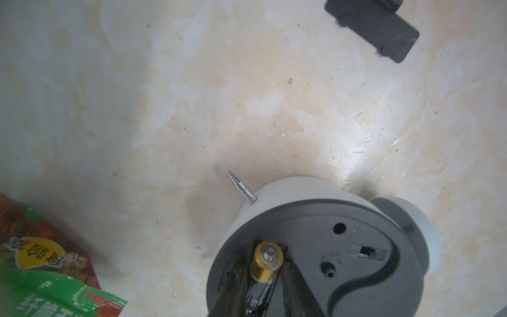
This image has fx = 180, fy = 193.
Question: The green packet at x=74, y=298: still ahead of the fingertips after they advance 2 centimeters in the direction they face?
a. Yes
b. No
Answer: b

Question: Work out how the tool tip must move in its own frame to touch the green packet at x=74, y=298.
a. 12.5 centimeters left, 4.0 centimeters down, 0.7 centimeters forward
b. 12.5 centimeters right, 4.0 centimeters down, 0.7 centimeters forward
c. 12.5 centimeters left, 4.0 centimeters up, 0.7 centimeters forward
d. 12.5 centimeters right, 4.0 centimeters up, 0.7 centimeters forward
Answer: a

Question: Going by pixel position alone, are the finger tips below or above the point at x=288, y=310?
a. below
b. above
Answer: b

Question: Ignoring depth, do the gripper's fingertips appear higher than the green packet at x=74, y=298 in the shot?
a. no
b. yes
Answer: b

